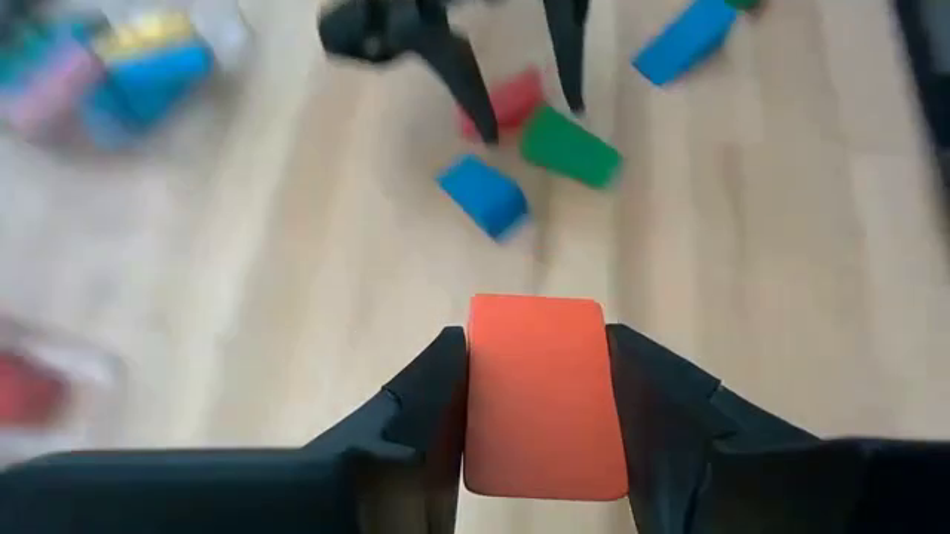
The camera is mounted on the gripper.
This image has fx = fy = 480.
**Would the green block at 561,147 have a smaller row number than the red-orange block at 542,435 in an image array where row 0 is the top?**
yes

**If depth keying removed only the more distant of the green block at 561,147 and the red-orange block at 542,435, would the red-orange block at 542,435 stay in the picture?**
yes

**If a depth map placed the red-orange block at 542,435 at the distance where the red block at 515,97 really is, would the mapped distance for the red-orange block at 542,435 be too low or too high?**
too high

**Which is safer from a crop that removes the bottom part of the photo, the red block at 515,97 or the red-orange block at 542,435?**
the red block

